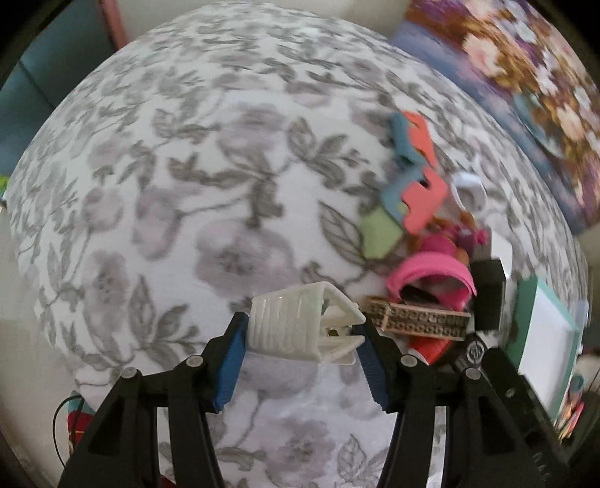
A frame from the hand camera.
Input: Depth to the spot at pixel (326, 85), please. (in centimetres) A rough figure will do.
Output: 20
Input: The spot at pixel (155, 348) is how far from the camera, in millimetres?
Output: 139
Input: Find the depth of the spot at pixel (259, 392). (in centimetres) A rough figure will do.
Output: 14
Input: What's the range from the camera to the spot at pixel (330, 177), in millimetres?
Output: 179
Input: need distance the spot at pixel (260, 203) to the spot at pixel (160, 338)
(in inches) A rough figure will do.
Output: 5
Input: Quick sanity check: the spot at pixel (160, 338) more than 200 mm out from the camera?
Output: No
